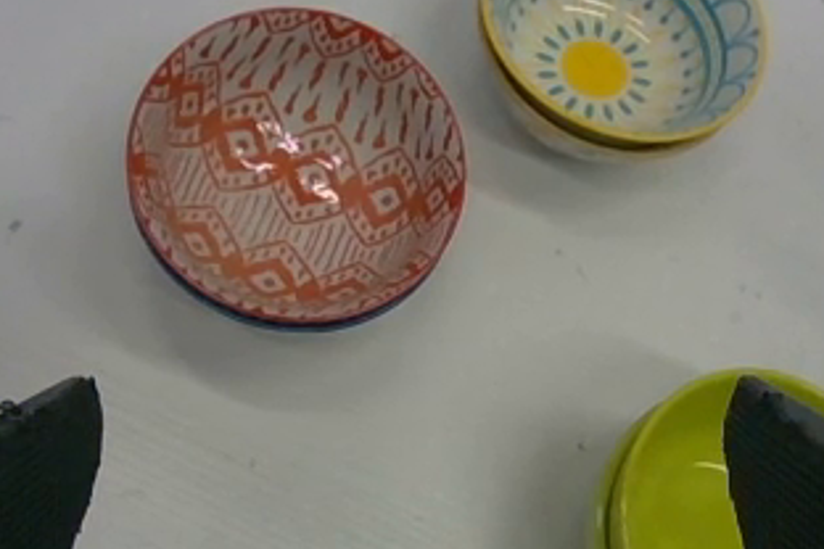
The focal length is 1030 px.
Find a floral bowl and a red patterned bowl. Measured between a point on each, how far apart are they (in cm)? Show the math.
Floral bowl: at (624, 19), depth ≈ 47.7 cm
Red patterned bowl: at (302, 164), depth ≈ 41.0 cm
Gap in the image plane ≈ 15.8 cm
Depth gap = 47.7 − 41.0 = 6.7 cm
Straight-line distance = √(gap in the image plane² + depth gap²) = √(15.8² + 6.7²) = 17.2 cm
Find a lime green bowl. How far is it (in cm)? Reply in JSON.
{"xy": [706, 542], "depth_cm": 38.3}
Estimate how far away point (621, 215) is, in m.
0.469
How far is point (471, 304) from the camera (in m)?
0.436
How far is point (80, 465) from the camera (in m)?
0.140
